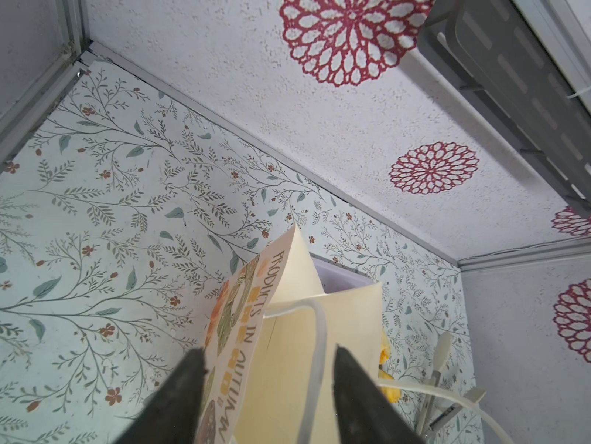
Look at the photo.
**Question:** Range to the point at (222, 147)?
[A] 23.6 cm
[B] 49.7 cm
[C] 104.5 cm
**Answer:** B

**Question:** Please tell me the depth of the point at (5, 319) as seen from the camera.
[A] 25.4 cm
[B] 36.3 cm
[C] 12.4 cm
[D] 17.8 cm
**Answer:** A

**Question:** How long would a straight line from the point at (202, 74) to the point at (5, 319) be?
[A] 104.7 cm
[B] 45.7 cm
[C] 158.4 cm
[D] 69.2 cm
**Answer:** B

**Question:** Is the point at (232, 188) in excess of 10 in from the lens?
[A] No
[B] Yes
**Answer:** B

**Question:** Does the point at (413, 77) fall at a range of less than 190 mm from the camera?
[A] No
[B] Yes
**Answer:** A

